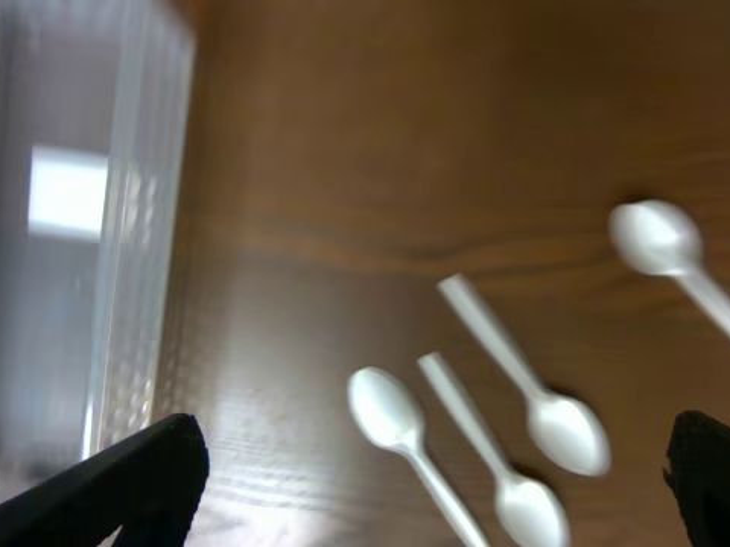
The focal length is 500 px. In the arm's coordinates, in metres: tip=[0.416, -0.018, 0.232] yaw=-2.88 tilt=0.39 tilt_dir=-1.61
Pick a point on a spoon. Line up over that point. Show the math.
Spoon: pixel (656, 237)
Going straight down, the gripper lands at: (385, 304)
Error right in the picture ≈ 0.191 m
Error up in the picture ≈ 0.046 m
Picture right, in the arm's axes = (cos(yaw), sin(yaw)) = (cos(-2.88), sin(-2.88)) = (-0.966, -0.259)
Picture up, in the arm's axes = (-sin(yaw), cos(yaw)) = (0.259, -0.966)
Move = error right · picture right + error up · picture up = 0.191 · (-0.966, -0.259) + 0.046 · (0.259, -0.966) = (-0.173, -0.094) m
Goal = tip + move = (0.416, -0.018) + (-0.173, -0.094) = (0.243, -0.112) m
Distance to move = √((-0.173)² + (-0.094)²) = 0.197 m
Lined up to begin with (within 0.02 m)? 0.197 ≥ 0.02, so no
